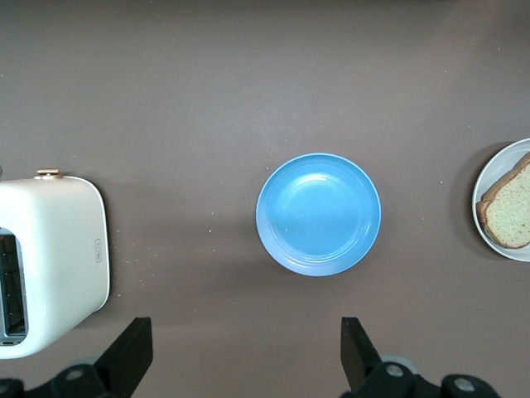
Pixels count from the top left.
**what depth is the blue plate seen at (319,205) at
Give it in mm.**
525mm

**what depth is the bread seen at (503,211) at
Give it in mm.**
504mm

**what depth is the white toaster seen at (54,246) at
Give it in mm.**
405mm

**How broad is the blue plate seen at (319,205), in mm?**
198mm

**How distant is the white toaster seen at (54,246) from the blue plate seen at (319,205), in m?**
0.379m

